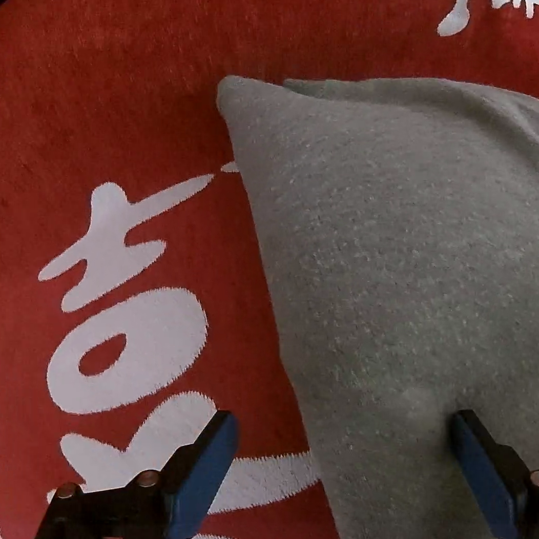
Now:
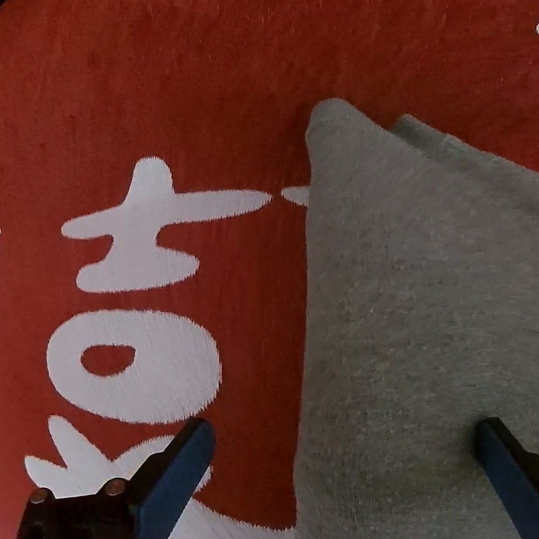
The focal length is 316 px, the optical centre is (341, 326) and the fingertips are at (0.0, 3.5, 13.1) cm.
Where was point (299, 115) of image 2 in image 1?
[216, 101]
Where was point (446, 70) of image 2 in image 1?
[323, 26]
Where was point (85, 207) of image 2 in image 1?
[55, 249]
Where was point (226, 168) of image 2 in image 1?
[169, 167]
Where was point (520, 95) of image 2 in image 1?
[391, 25]
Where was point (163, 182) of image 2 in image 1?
[119, 199]
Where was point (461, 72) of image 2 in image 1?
[335, 22]
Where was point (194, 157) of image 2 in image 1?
[140, 168]
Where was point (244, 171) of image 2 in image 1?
[185, 163]
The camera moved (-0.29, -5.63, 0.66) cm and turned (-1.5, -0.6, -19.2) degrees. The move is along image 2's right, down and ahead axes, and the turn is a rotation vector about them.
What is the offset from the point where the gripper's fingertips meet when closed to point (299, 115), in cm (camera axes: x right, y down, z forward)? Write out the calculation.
In image 1: (216, 101)
Lens distortion: too large to triangulate
Depth ≈ 16.2 cm
Right of the camera ≈ -2.6 cm
Down from the camera ≈ -13.1 cm
Offset = (right, down, depth) − fingertips = (-2.6, -13.1, 16.2) − (0.0, 3.5, 13.1) = (-2.6, -16.6, 3.1) cm
Is that point where the fingertips would close? no
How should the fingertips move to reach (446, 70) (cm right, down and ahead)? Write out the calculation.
In image 1: (323, 26)
Lens distortion: too large to triangulate
Depth ≈ 13.7 cm
Right of the camera ≈ 6.4 cm
Down from the camera ≈ -15.5 cm
Offset = (right, down, depth) − fingertips = (6.4, -15.5, 13.7) − (0.0, 3.5, 13.1) = (6.4, -19.0, 0.6) cm
Is that point where the fingertips would close? no
